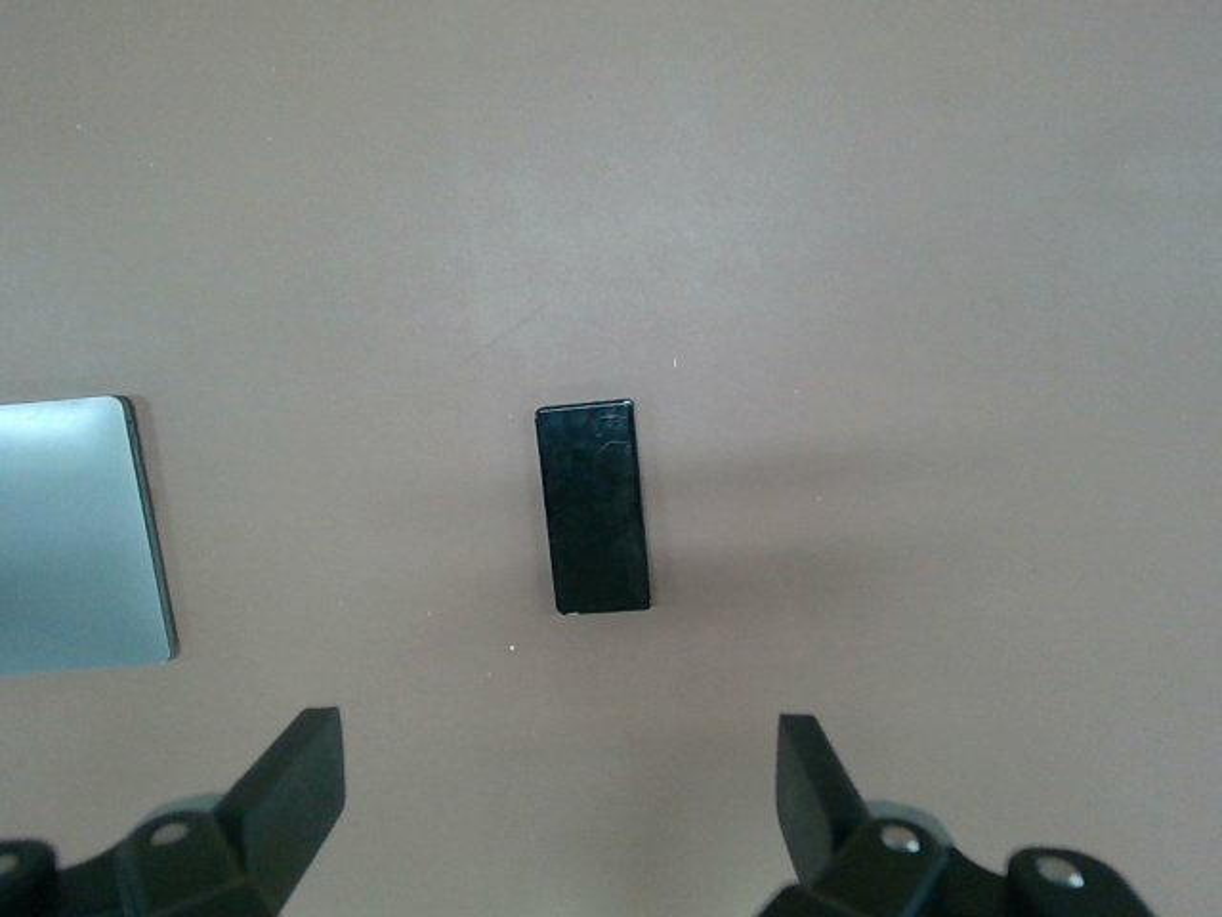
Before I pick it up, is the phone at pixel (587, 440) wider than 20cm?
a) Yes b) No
b
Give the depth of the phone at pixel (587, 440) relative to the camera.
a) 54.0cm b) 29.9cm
a
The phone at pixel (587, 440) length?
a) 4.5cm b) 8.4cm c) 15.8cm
c
